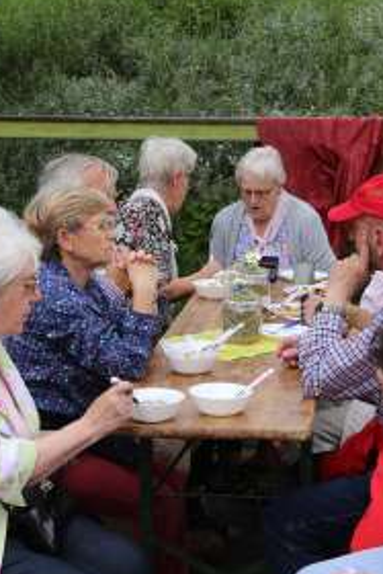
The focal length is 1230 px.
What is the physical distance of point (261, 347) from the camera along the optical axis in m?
3.90

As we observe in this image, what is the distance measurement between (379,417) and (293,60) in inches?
243

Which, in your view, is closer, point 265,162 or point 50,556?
point 50,556

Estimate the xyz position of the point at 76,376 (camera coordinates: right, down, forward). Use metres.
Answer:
(-0.31, 0.24, 3.42)

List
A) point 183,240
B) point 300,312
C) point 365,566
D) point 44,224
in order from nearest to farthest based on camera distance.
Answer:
point 365,566
point 44,224
point 300,312
point 183,240

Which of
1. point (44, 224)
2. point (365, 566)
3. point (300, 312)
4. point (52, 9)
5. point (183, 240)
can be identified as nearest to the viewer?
point (365, 566)

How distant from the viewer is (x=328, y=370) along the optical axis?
3.21 m

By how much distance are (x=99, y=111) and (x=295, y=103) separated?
4.70 ft

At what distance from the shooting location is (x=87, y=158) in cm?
403

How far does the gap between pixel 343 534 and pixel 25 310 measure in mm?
1152

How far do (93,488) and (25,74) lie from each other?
6.67 m

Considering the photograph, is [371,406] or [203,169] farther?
[203,169]

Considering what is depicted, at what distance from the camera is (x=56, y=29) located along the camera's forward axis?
10028mm

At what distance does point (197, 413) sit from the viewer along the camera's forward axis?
10.6ft

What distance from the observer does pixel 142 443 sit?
10.7ft

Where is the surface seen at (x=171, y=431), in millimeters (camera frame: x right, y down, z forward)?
(-49, 355, 3069)

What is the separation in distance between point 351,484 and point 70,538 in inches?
31.1

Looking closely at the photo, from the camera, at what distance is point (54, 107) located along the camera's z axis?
9176mm

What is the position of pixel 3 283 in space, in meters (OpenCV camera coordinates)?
(-0.42, -0.01, 2.78)

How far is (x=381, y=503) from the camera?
3029 millimetres

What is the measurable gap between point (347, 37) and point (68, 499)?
6.42m

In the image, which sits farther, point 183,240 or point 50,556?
point 183,240

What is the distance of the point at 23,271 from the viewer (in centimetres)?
279
